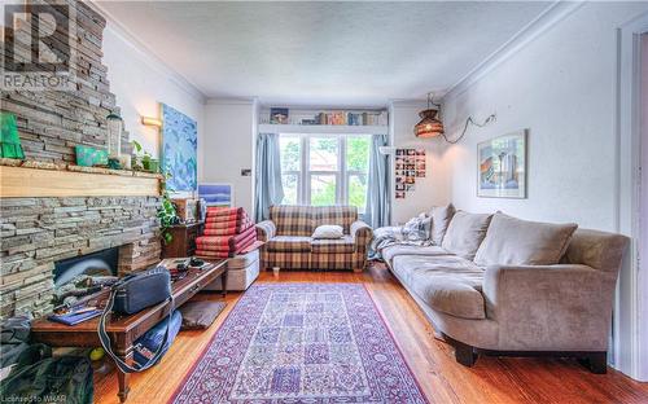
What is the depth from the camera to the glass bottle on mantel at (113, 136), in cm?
226.6
